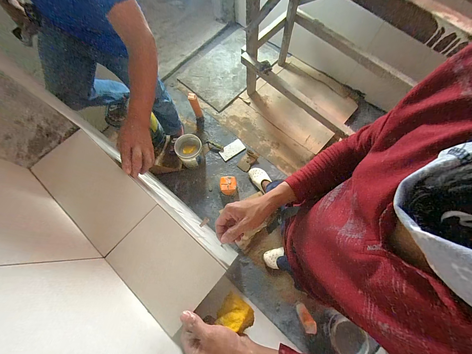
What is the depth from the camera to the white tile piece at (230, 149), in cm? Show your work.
Opposite edges: (221, 157), (243, 143)
Real span across the line of sight ≈ 19.2 cm
Span in the image = √((243 - 221)² + (157 - 143)²) = 26 px
Focal length ≈ 200 px
Depth = focal length × real span / span in the image = 200 × 19.2 / 26 = 147.7 cm
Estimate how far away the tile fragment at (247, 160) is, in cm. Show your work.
Opposite edges: (254, 152), (241, 170)
Real span across the line of sight ≈ 15.7 cm
Span in the image = √((254 - 241)² + (170 - 152)²) = 22 px
Depth = focal length × real span / span in the image = 200 × 15.7 / 22 = 142.7 cm
